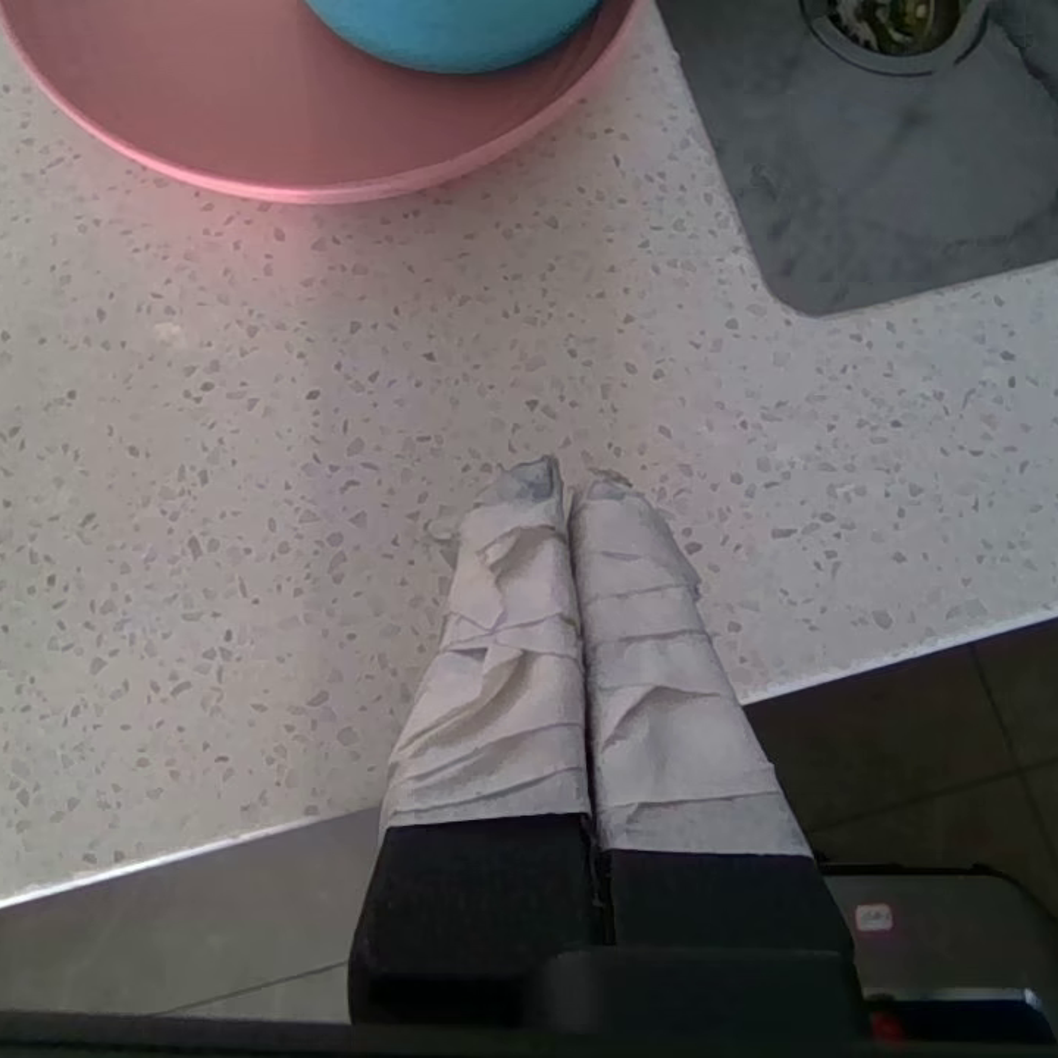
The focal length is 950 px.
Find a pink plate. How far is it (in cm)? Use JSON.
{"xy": [216, 85], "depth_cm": 29.7}
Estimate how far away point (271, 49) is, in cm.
30.2
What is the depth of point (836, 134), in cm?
29.3
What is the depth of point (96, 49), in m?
0.294
